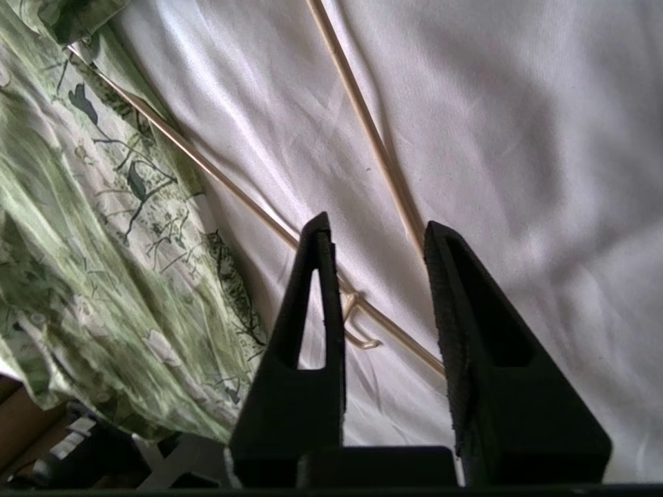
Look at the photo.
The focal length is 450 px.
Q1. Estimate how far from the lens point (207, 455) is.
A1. 20.8 inches

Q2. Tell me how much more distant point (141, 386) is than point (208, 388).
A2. 3.1 inches

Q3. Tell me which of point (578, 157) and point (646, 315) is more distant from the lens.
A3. point (646, 315)

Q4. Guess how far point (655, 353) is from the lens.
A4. 6.0 inches

